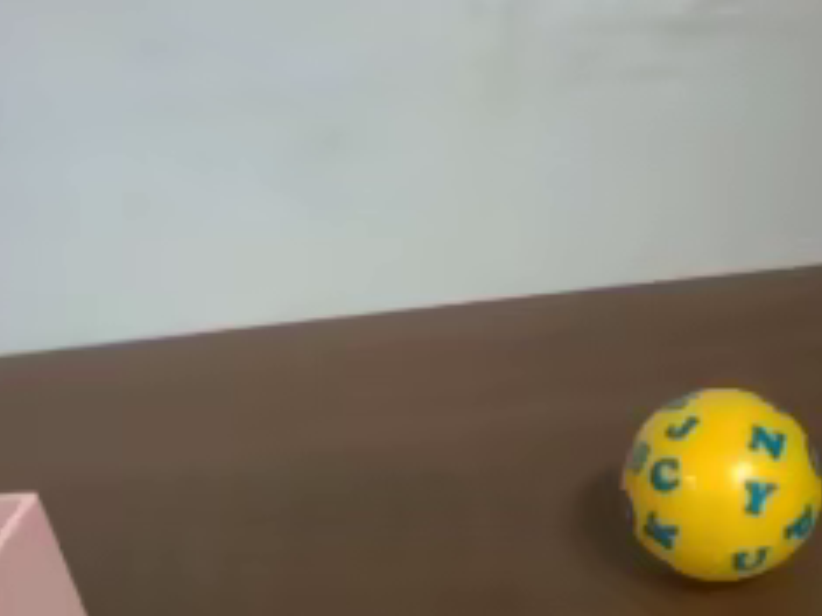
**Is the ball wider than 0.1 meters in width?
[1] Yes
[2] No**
[2] No

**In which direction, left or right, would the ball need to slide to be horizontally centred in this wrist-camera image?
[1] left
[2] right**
[1] left

